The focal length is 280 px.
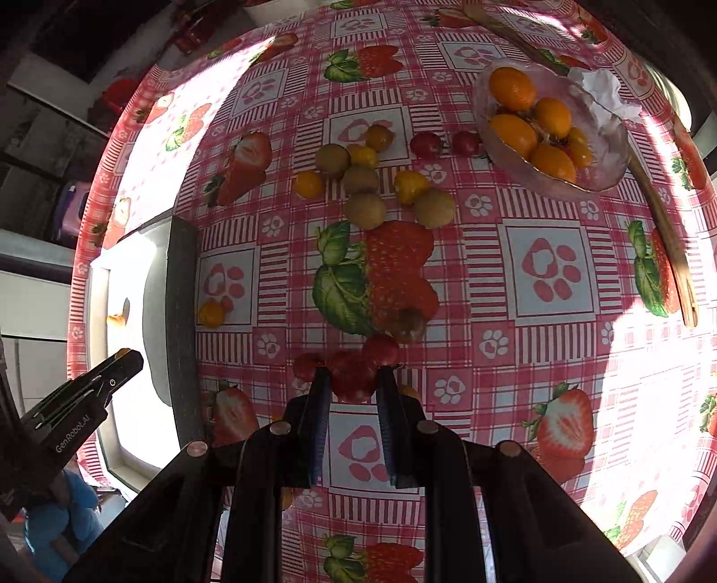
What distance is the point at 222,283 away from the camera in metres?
0.21

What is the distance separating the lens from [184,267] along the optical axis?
0.21m

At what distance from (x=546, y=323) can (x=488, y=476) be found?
0.422ft

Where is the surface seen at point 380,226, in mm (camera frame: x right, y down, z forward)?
(20, -55, 184)

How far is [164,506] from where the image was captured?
0.04 m

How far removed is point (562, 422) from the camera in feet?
0.44

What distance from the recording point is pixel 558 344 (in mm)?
143

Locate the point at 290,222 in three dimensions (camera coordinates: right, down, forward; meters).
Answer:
(-0.048, -0.065, 0.204)

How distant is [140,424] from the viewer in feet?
0.75

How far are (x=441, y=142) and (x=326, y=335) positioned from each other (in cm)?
15.9

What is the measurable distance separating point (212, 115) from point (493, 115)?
326 mm

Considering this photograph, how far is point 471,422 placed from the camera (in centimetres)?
15.3

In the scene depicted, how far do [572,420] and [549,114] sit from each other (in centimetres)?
22.2

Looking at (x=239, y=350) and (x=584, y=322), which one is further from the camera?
(x=239, y=350)

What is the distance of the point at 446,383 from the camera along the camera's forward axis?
0.528ft

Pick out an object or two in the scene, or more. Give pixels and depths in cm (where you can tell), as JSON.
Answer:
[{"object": "red strawberry-check cloth", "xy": [551, 265], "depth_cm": 14.9}, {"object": "wooden spoon", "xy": [668, 233]}, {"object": "red tomato", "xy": [353, 376], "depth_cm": 11.7}, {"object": "crumpled tissue", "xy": [603, 88]}]

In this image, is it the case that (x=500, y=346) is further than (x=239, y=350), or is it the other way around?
(x=239, y=350)

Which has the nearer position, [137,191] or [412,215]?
[412,215]
